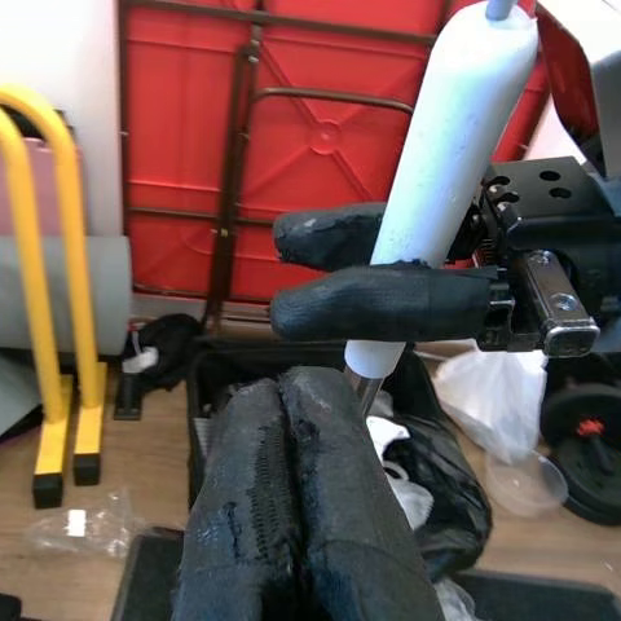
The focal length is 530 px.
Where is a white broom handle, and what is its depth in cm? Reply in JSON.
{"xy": [443, 157], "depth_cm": 13.9}
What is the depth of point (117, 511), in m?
0.954
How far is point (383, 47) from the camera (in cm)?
92.4
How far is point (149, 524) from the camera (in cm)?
95.1
